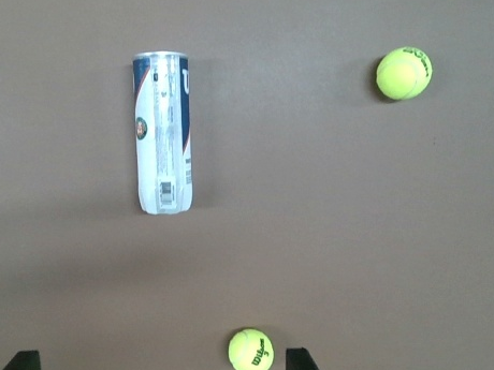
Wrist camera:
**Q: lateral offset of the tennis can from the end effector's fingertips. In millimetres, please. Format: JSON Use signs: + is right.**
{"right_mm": -23}

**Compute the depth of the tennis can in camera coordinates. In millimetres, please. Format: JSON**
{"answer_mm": 537}

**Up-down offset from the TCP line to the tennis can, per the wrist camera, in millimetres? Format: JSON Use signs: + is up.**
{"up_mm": 107}

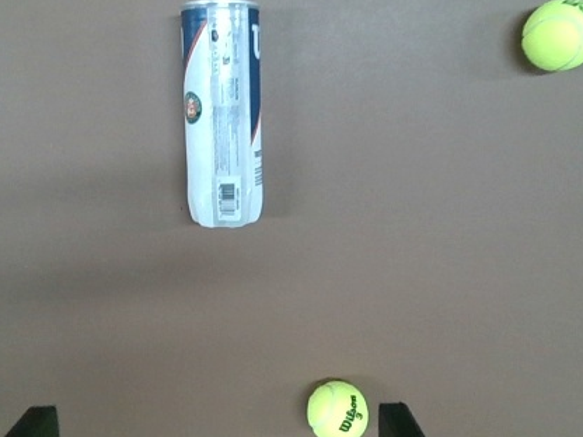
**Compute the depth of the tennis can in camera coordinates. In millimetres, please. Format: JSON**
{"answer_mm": 495}

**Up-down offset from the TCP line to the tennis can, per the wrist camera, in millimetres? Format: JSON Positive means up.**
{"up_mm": 114}

